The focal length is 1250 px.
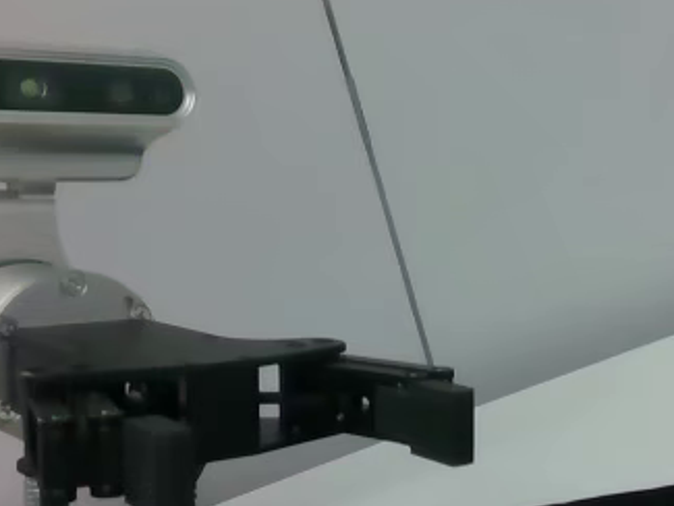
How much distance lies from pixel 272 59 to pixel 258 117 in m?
0.038

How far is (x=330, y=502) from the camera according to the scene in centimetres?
75.2

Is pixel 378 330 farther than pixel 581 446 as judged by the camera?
Yes

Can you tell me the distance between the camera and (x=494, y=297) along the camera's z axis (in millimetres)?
871

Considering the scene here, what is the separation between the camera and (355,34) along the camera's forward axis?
81.1 centimetres

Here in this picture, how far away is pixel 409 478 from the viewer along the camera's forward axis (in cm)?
75.1

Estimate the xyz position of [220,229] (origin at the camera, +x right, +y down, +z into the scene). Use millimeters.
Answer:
(-75, -15, 830)

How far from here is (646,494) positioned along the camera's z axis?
0.626 meters

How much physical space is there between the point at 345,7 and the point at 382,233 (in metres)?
0.151

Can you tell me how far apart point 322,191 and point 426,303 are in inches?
4.25

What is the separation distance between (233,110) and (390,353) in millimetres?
199

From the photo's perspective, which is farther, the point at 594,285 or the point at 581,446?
the point at 594,285

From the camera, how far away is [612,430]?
0.726 metres

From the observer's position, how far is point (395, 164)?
0.837m

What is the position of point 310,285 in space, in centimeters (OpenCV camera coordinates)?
(-1.8, 2.2, 84.9)

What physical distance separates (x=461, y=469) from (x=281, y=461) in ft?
0.530

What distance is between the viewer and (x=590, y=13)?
0.830 metres

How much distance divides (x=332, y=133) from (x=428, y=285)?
0.125 m

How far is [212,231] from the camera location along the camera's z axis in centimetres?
82.9

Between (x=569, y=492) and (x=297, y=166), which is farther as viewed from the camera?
(x=297, y=166)

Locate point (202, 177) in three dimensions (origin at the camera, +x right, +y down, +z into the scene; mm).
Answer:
(-86, -49, 819)
